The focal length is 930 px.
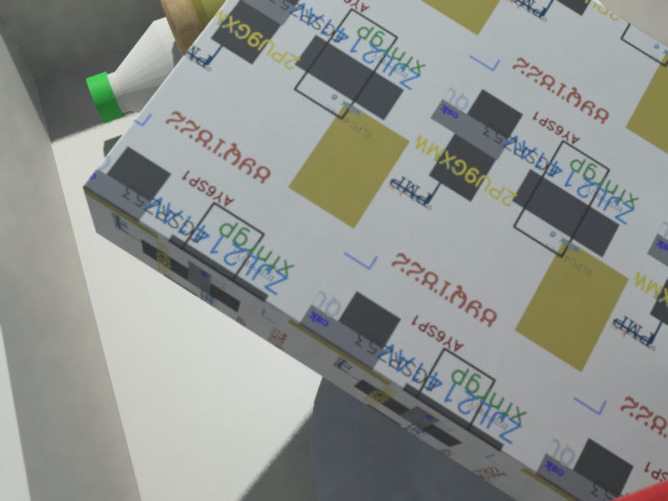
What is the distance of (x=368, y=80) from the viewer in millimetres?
367

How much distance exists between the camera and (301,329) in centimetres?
33.9

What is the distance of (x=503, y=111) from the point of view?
372 mm

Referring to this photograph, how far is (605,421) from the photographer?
0.342 m

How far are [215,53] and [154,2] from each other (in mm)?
322

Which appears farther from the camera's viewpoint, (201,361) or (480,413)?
(201,361)

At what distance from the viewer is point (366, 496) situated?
1.411 ft

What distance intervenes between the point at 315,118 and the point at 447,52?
0.207 ft

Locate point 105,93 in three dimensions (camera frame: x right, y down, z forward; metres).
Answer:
(-0.141, -0.097, 0.577)

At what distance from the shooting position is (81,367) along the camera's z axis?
0.435m

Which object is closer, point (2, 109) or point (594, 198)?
point (594, 198)

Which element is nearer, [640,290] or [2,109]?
[640,290]

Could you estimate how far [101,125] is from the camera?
2.058 ft

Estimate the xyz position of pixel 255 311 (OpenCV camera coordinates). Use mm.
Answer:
(-30, 23, 354)

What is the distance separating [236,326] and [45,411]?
181 mm

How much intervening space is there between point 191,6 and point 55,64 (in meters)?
0.200

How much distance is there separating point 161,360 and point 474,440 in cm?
22.1

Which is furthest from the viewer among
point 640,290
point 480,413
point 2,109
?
point 2,109

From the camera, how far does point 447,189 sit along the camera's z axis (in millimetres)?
359

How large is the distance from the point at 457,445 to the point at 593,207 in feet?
0.351

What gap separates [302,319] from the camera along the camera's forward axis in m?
0.335

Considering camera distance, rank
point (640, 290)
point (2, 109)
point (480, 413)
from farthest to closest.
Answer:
1. point (2, 109)
2. point (640, 290)
3. point (480, 413)

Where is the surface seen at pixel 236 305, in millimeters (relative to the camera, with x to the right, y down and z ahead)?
(-38, 21, 363)
